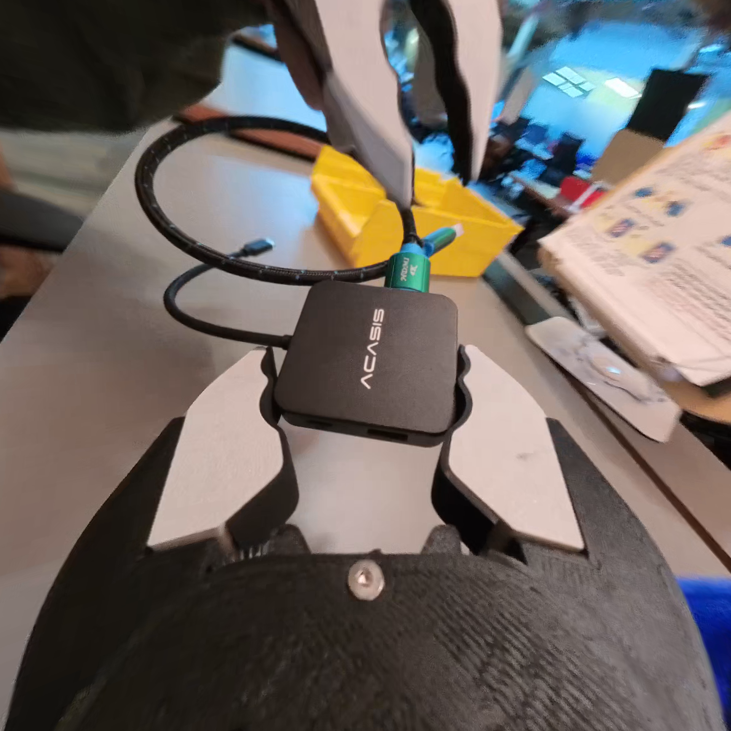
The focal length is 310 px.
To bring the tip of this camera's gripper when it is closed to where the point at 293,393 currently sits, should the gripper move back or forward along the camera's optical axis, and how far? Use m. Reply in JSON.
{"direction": "back", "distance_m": 0.044}

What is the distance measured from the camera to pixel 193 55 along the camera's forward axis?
185 mm

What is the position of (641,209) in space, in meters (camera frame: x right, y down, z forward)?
(0.356, -0.201, 0.395)

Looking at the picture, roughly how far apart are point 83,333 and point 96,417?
0.271 feet

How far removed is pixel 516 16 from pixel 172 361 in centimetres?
774.5

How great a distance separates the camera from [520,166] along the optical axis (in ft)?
15.391

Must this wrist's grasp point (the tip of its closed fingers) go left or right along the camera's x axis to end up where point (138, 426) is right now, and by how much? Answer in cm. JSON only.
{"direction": "left", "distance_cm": 15.3}

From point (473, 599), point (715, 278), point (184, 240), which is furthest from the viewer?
point (715, 278)

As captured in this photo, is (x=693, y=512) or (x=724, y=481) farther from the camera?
(x=724, y=481)

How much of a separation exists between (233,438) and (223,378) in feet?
0.096

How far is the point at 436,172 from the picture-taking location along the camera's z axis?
586 millimetres

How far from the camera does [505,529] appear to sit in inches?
2.42

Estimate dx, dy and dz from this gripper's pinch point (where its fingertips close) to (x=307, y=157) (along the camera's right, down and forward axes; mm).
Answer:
(-140, -493, 594)

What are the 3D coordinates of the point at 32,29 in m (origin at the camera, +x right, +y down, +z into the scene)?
(-0.174, -0.176, 0.161)

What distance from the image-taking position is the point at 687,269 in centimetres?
33.5

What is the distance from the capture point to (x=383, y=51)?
0.114 m

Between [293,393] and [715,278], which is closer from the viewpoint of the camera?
[293,393]

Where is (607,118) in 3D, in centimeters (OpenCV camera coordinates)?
(355.4, -362.7, 450.5)

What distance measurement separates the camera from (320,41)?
0.355 feet

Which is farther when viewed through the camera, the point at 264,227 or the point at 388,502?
the point at 264,227

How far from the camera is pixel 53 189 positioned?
1.535 meters

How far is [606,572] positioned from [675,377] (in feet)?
1.206

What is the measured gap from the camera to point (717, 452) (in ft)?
4.791

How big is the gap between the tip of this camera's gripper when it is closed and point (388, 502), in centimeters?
13.8

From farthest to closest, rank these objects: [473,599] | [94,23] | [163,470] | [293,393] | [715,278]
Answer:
[715,278], [94,23], [293,393], [163,470], [473,599]

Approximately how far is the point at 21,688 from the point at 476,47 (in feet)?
0.693

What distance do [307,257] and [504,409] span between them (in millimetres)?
394
